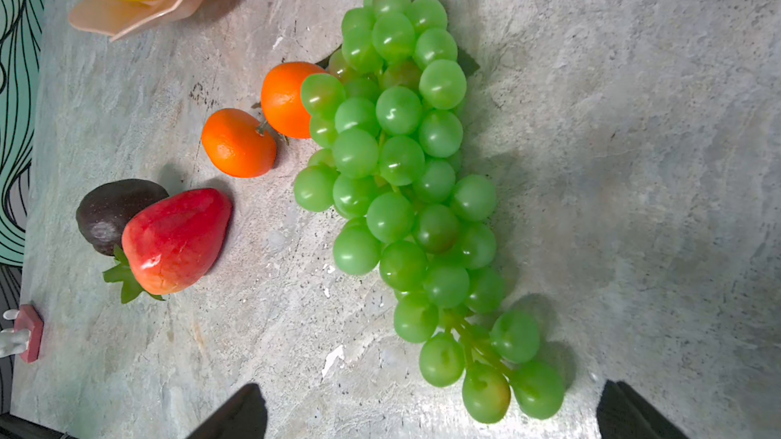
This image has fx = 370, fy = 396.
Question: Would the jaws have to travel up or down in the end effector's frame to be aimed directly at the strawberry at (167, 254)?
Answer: Move down.

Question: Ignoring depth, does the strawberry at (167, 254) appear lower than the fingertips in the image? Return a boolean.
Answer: False.

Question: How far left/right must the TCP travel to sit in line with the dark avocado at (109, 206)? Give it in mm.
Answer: Something like 229 mm left.

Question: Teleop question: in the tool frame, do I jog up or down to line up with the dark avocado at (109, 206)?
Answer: The gripper should go down.

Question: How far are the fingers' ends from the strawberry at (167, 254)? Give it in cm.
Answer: About 22.1 cm straight-line.

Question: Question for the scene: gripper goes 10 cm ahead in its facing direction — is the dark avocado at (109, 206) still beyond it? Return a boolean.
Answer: True

